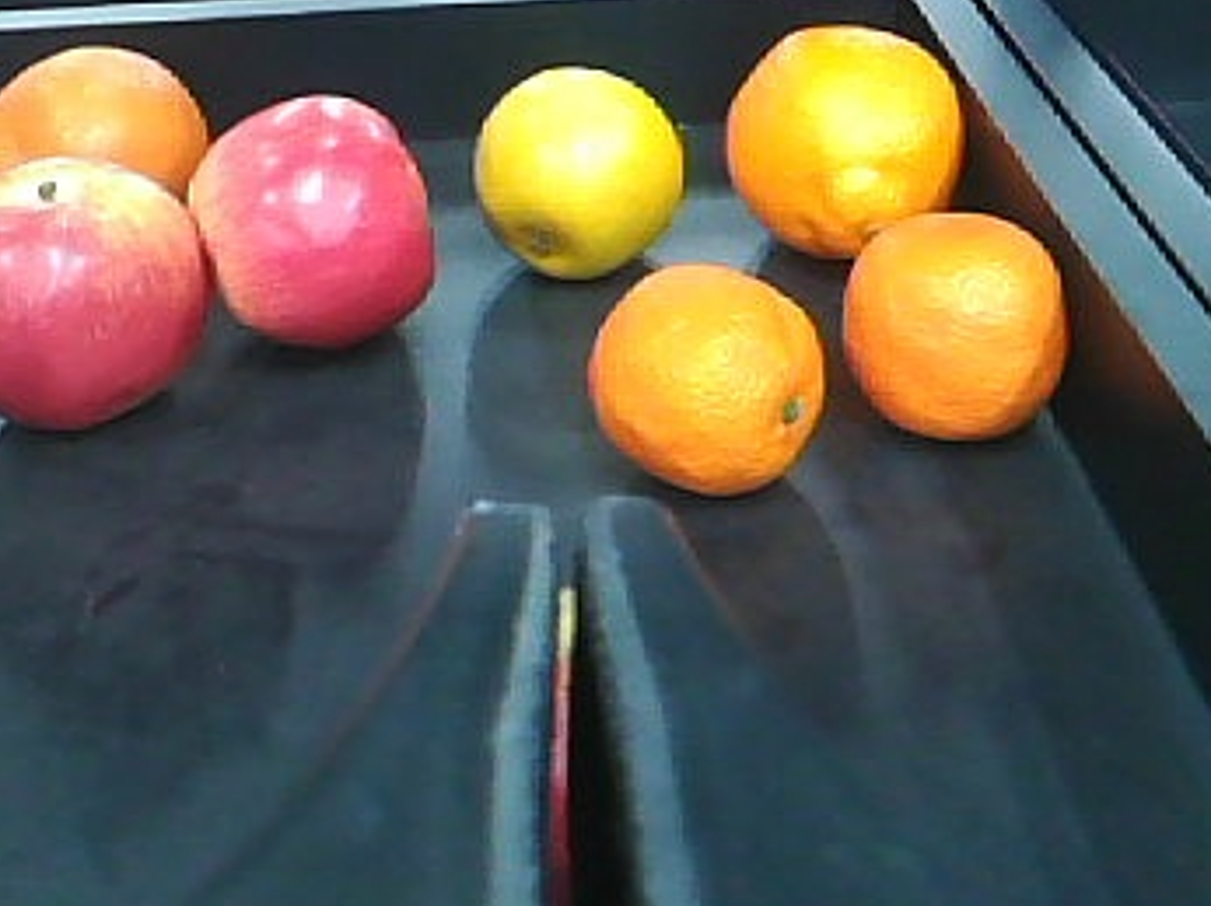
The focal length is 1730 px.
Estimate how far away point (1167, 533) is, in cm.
49.3
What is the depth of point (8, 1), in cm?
91.9
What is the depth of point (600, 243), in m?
0.68
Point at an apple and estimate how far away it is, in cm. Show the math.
Position in the image: (64, 281)
Endpoints: (25, 166), (109, 418)
Size in pixels = √((109 - 25)² + (418 - 166)²) = 266 px
Actual size ≈ 9.4 cm
Distance from the camera = focal length × actual size / size in pixels = 1730 × 9.4 / 266 = 61.1 cm
